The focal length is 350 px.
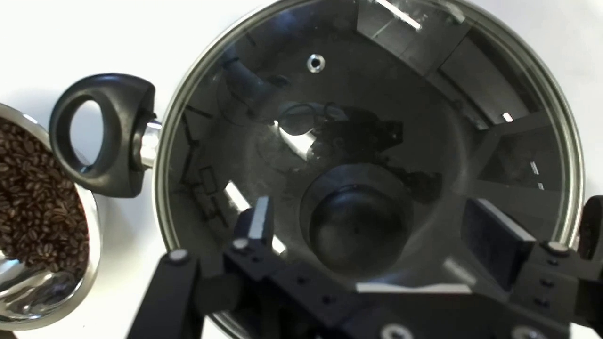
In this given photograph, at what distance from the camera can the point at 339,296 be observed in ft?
0.282

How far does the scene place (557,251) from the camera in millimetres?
113

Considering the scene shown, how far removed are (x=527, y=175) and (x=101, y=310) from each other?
0.411 metres

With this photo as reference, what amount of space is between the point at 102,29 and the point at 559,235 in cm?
38.6

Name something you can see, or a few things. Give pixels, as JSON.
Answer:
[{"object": "lid", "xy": [414, 103]}]

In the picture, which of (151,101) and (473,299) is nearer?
(473,299)

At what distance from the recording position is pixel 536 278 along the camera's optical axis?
93mm

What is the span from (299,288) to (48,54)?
14.29 inches

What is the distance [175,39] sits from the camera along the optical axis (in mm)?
308

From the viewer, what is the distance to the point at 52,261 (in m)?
0.330

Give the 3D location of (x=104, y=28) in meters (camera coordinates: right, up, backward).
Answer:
(-0.180, 0.129, -0.313)

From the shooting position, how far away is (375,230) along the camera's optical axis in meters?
0.155

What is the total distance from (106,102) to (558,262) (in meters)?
0.232

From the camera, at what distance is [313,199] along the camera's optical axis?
169 mm

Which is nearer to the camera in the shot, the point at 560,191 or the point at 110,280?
the point at 560,191

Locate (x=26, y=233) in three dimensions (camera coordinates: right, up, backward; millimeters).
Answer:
(-263, -60, -330)

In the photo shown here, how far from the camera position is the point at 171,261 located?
104 millimetres

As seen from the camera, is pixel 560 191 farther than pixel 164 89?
No
